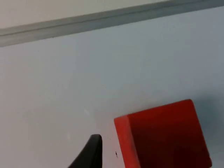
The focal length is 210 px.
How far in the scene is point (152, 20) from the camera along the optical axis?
0.776ft

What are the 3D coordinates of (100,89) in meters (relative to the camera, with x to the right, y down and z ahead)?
(-0.012, 0.001, 0.209)

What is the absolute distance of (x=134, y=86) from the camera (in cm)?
21.6

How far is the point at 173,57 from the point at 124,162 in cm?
12.0

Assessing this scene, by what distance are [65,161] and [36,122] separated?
4.2 cm

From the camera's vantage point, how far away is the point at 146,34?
0.232m

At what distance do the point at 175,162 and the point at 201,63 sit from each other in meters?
0.127

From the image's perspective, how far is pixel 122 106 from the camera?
0.209 metres

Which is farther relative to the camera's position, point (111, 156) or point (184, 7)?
point (184, 7)

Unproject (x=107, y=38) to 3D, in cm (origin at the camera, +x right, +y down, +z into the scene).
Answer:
(-0.5, -5.1, 22.2)

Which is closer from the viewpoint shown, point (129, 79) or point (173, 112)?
point (173, 112)

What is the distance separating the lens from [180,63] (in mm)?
231

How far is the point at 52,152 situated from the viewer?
7.44 inches

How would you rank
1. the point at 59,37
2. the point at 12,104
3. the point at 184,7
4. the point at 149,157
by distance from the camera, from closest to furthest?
the point at 149,157
the point at 12,104
the point at 59,37
the point at 184,7

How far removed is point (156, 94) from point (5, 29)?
15.9cm

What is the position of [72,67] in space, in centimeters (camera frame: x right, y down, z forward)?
(-3.9, -2.0, 20.9)

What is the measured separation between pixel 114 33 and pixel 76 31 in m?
0.039

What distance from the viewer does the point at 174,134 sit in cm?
15.6

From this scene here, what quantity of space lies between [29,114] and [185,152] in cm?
13.3

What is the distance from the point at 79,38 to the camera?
0.711ft

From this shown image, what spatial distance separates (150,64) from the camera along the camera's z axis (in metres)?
0.225

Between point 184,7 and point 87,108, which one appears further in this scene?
point 184,7

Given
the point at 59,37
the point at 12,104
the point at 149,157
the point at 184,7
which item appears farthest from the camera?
the point at 184,7
